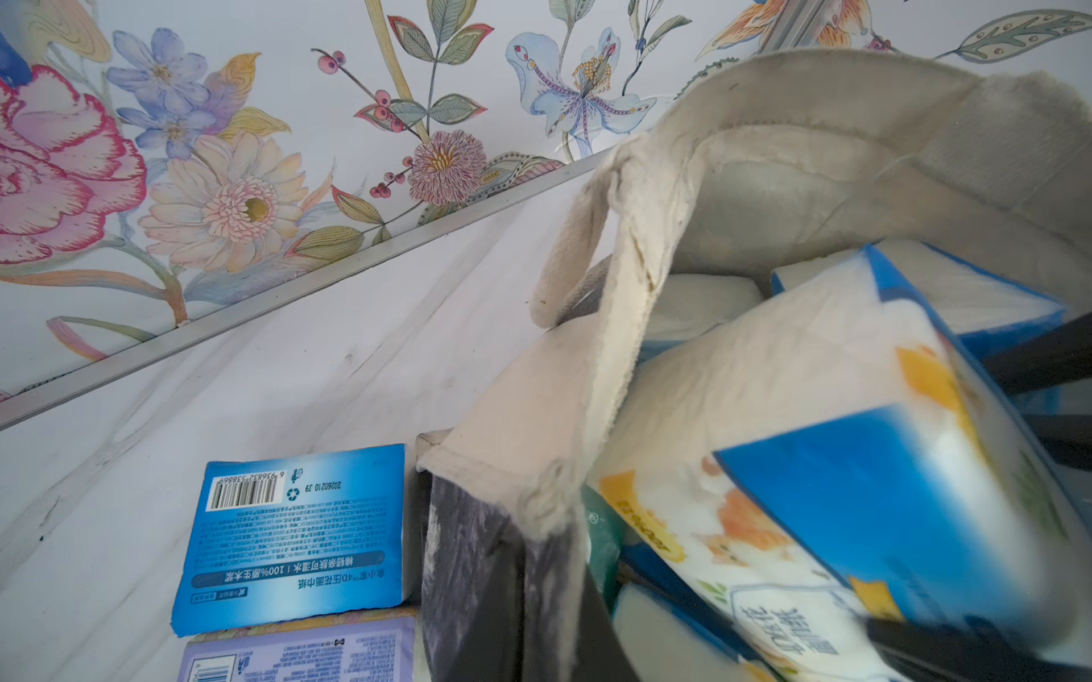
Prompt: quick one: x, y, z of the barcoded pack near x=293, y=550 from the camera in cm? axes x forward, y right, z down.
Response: 24.0, -15.5, 12.8

